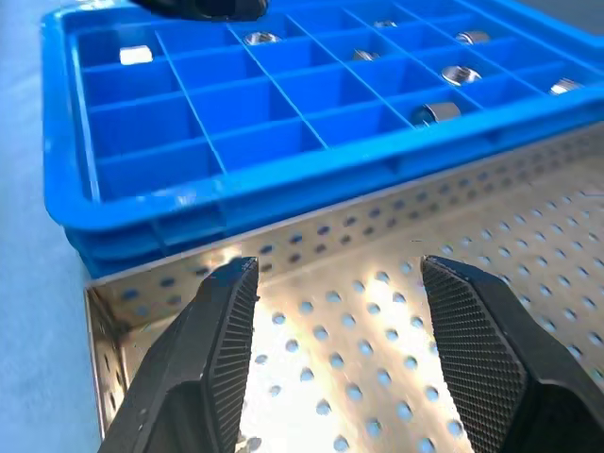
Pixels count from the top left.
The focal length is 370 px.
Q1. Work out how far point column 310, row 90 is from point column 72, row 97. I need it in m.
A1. 0.156

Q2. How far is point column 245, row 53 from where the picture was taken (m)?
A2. 0.287

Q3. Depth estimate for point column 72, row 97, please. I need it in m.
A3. 0.200

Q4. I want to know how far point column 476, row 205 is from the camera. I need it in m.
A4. 0.231

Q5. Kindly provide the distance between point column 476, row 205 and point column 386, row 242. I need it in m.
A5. 0.067

